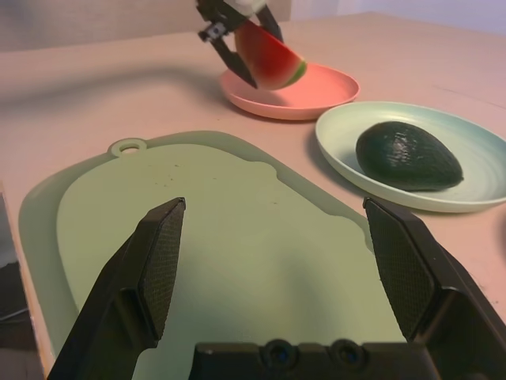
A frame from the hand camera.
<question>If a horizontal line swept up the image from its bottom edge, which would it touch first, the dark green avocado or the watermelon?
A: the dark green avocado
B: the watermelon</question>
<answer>A</answer>
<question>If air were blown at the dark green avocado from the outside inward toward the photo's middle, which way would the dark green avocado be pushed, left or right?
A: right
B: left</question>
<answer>B</answer>
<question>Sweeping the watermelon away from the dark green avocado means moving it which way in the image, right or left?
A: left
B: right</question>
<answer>A</answer>
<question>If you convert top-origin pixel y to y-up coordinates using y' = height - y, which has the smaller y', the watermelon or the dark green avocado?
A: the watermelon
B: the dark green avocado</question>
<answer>B</answer>
